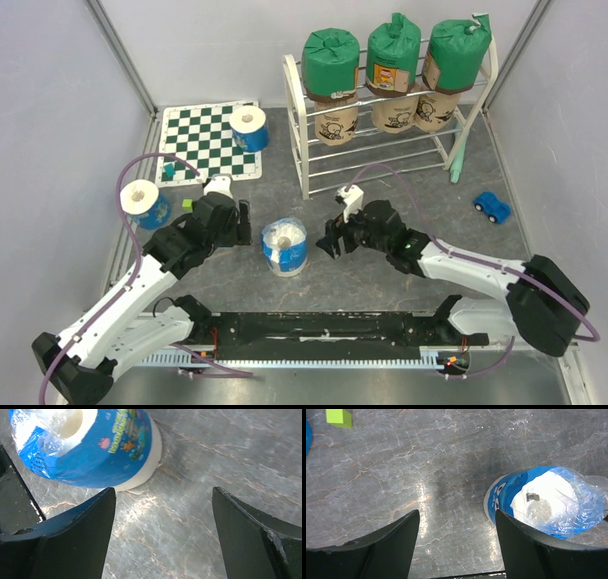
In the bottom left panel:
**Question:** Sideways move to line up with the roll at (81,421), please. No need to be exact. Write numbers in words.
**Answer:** left: six centimetres

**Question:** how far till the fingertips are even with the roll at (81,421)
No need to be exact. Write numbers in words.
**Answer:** three centimetres

